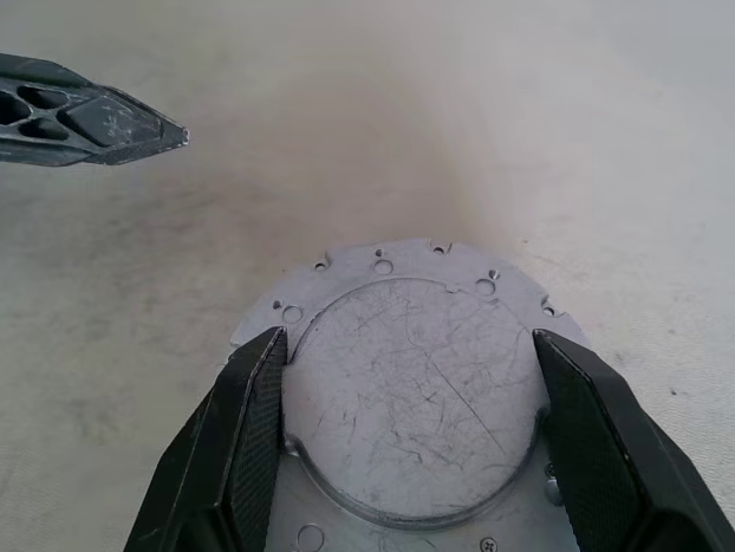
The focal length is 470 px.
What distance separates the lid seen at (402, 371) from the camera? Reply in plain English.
I'd estimate 0.099 m.

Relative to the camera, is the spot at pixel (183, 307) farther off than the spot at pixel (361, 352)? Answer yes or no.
Yes.

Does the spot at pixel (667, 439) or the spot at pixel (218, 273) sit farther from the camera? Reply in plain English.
That would be the spot at pixel (218, 273).

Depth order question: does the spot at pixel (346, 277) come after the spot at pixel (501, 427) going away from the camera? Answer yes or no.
Yes.

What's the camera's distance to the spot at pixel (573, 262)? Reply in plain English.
Looks like 0.170 m.

